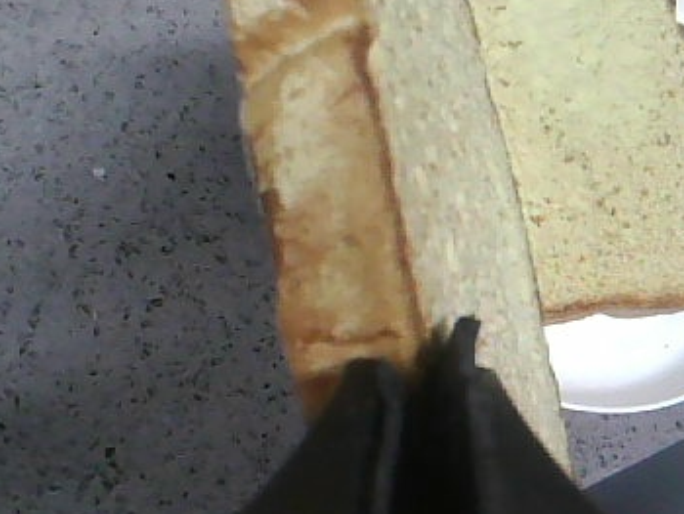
Of the surface at column 585, row 0 and the surface at column 405, row 450, the camera is closer to the surface at column 405, row 450.
Of the surface at column 376, row 38 and the surface at column 618, row 129, the one nearer the lens is the surface at column 376, row 38.
A straight line from the surface at column 618, row 129 to the surface at column 290, row 239 would be 22 centimeters long.
The camera is separated from the surface at column 126, row 368 by 27 centimeters.
In the real scene, the surface at column 438, row 245 and the surface at column 376, row 38 are separated by 3 centimeters, point to point.
The surface at column 585, row 0 lies at a distance from the surface at column 405, row 450 of about 25 centimeters.
